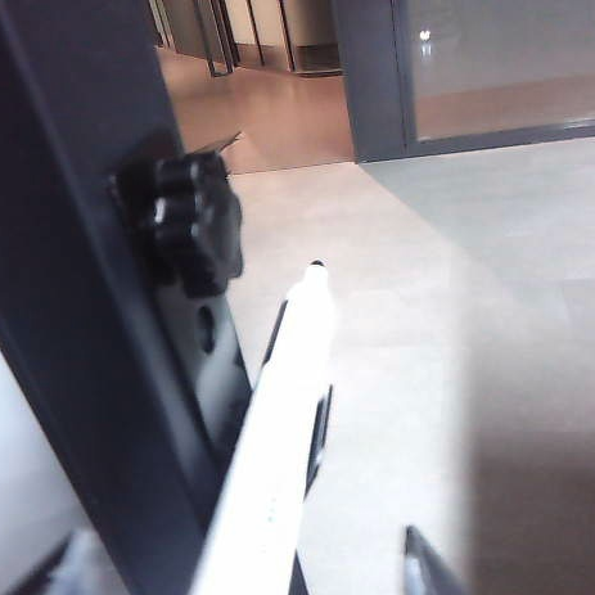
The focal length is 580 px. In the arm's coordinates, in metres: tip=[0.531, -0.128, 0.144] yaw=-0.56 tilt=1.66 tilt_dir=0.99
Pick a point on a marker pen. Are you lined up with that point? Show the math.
Marker pen: pixel (273, 450)
Where the gripper would land if lowered straight down: (249, 534)
Error right in the image ≈ 0.004 m
Error up in the image ≈ 0.012 m
Image right, in the arm's axes = (cos(yaw), sin(yaw)) = (cos(-0.56), sin(-0.56)) = (0.847, -0.531)
Image up, in the arm's axes = (-sin(yaw), cos(yaw)) = (0.531, 0.847)
Move = error right × image right + error up × image up = 0.004 × (0.847, -0.531) + 0.012 × (0.531, 0.847) = (0.010, 0.008) m
New position = tip + move = (0.531, -0.128) + (0.010, 0.008) = (0.541, -0.120) m
Length of the move = √(0.010² + 0.008²) = 0.013 m
Lined up (within 0.02 m)? 0.013 < 0.02, so yes
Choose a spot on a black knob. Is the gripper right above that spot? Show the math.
Black knob: pixel (195, 219)
Where the gripper would land if lowered straight down: (249, 534)
Error right in the image ≈ 0.001 m
Error up in the image ≈ 0.013 m
Image right, in the arm's axes = (cos(yaw), sin(yaw)) = (cos(-0.56), sin(-0.56)) = (0.847, -0.531)
Image up, in the arm's axes = (-sin(yaw), cos(yaw)) = (0.531, 0.847)
Move = error right × image right + error up × image up = 0.001 × (0.847, -0.531) + 0.013 × (0.531, 0.847) = (0.008, 0.010) m
New position = tip + move = (0.531, -0.128) + (0.008, 0.010) = (0.539, -0.118) m
Length of the move = √(0.008² + 0.010²) = 0.013 m
Lined up (within 0.02 m)? 0.013 < 0.02, so yes
